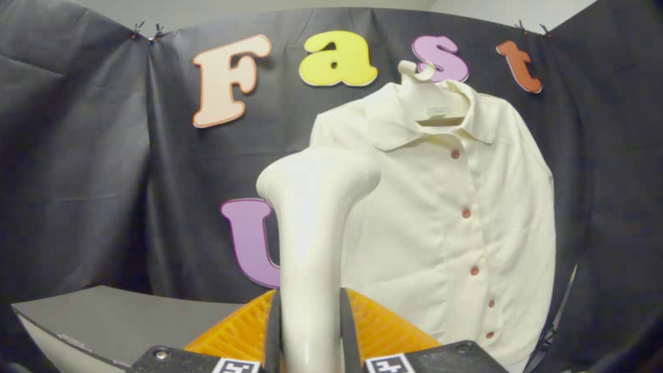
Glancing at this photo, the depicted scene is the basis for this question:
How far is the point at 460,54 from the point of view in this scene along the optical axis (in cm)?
82.0

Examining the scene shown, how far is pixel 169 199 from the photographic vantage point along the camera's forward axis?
68.1 cm

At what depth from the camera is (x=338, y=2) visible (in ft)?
5.543

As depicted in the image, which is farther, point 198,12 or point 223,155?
point 198,12

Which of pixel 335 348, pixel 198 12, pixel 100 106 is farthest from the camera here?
pixel 198 12

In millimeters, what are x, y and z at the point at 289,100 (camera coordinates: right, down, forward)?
(-121, -284, 746)

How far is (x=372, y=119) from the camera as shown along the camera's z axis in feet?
1.242

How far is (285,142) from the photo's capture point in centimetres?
73.0

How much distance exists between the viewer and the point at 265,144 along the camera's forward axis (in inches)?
28.62

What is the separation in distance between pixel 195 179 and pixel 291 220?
668 millimetres

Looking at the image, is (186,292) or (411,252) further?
(186,292)

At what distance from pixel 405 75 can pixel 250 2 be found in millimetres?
1834

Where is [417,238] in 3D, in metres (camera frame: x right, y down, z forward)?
(0.113, 0.077, 0.337)

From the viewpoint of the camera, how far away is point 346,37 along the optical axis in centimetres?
78.9

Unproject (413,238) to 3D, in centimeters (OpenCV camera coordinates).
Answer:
(10.7, 7.8, 33.7)

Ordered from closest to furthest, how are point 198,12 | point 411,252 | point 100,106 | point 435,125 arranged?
point 411,252 < point 435,125 < point 100,106 < point 198,12

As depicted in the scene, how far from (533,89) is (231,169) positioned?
1.186 meters

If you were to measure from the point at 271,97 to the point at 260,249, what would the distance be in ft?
1.636

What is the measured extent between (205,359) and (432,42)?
1.091 meters

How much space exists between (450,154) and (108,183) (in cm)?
77.0

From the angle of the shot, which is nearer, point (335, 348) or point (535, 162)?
point (335, 348)

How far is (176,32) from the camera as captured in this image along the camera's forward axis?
0.754 metres

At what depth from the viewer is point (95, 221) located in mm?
480
